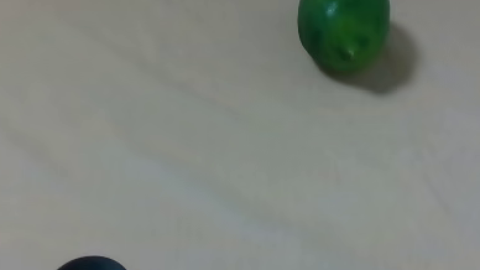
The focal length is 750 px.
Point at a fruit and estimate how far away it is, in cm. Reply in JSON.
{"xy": [344, 4], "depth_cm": 50.0}
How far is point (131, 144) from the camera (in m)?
0.497
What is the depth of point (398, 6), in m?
0.595
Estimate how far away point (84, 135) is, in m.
0.500
